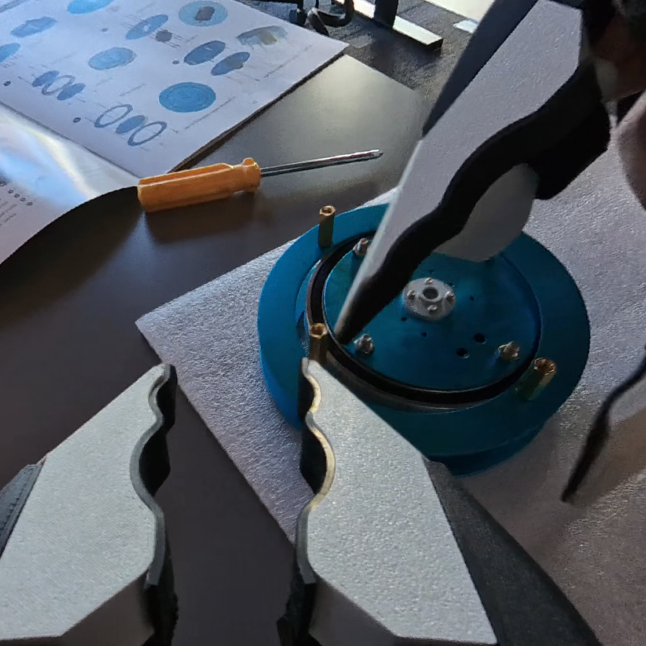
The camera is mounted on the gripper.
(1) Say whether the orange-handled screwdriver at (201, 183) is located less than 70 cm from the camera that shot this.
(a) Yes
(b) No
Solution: a
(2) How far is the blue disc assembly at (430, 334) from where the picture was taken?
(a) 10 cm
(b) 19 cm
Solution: b
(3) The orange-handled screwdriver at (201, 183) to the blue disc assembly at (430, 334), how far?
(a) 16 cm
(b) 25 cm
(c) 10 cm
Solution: a
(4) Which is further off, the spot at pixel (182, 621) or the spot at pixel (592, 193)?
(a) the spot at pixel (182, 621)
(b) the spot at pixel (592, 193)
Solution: b
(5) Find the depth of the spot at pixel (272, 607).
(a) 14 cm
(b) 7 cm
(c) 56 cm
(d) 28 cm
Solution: a
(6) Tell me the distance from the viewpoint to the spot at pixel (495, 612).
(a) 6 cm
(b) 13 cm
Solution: a
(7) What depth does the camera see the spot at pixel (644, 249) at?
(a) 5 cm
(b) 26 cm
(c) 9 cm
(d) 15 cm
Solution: b
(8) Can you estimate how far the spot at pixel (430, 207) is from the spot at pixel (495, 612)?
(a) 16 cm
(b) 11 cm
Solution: b
